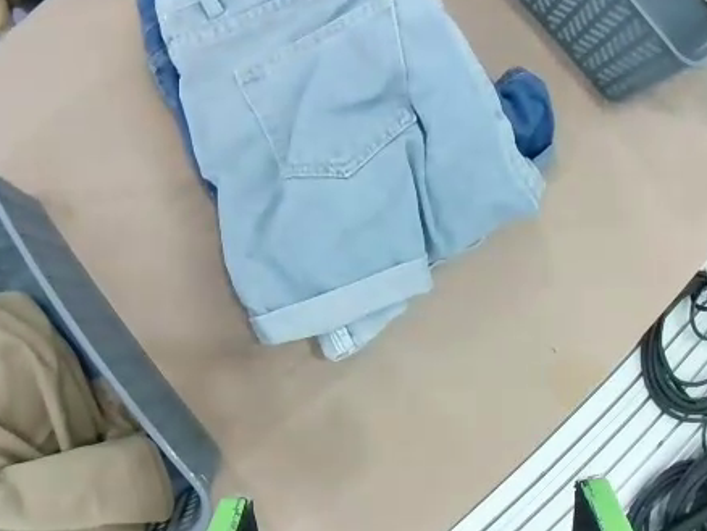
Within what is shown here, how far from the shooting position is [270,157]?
1.345ft

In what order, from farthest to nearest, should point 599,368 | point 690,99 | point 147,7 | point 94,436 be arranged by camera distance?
point 690,99, point 599,368, point 147,7, point 94,436

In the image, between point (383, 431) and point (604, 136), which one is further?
point (604, 136)

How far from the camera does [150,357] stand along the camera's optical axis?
44.1 cm

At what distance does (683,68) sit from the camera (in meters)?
0.378

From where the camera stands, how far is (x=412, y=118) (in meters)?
0.393

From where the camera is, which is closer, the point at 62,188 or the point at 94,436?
the point at 94,436

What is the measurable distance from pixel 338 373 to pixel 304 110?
202 millimetres

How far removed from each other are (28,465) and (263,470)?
0.193m

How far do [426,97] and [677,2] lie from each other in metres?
0.352

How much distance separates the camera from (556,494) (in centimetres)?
60.4

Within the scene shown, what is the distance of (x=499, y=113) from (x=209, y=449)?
12.74 inches

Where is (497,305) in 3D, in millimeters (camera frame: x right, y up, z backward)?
(118, -32, -469)

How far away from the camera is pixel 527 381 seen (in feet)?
1.529

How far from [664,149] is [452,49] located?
25.8 centimetres

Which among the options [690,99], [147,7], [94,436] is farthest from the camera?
[690,99]

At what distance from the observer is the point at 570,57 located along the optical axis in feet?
1.606

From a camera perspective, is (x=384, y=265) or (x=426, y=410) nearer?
(x=384, y=265)

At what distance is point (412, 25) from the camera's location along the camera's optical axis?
379 mm

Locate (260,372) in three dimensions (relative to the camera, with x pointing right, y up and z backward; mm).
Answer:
(-73, -82, -448)

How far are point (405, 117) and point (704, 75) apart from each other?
0.359 metres

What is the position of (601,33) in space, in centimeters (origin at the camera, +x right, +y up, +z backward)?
(20.1, 19.7, -42.9)

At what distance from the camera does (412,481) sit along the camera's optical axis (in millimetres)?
451
